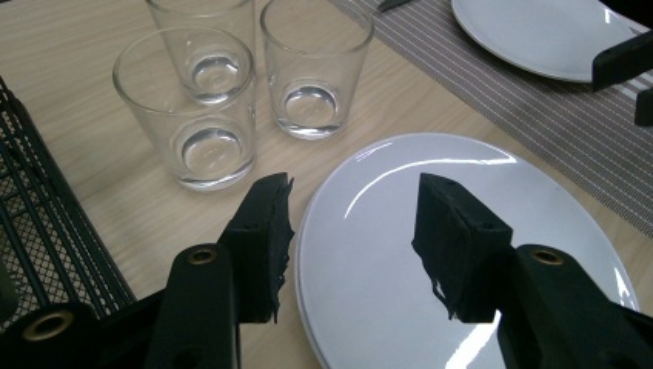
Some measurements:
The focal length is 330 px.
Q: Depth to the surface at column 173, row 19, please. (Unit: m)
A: It's about 0.209 meters away.
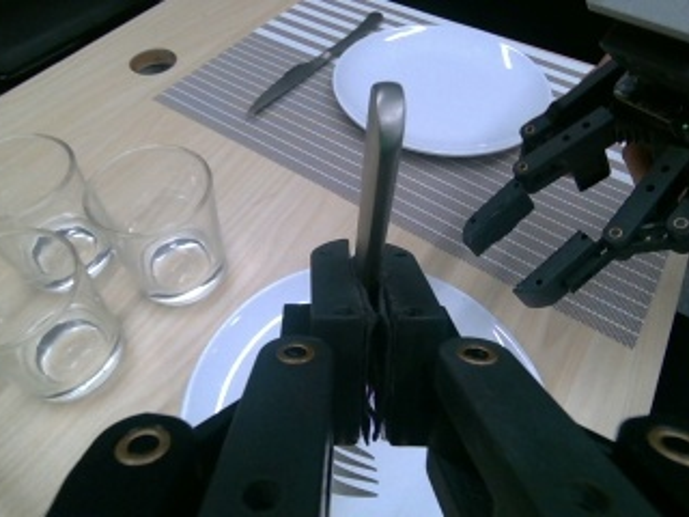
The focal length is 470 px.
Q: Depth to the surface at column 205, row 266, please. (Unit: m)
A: It's about 0.298 meters away.
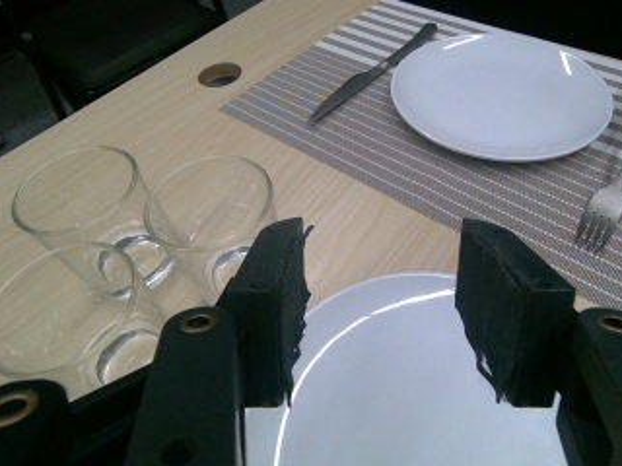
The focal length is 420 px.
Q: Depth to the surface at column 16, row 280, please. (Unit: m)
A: It's about 0.227 meters away.
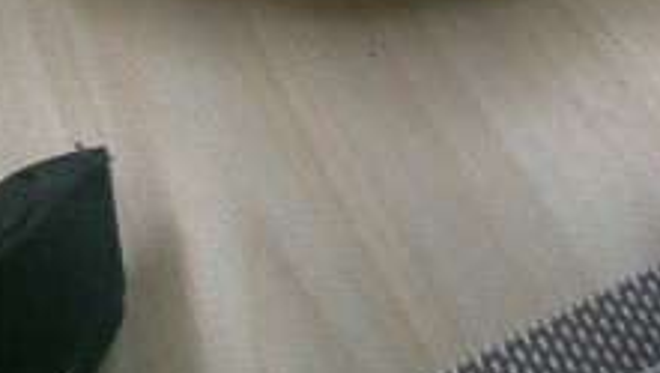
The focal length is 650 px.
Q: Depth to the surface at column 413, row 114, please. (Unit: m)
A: It's about 0.108 meters away.
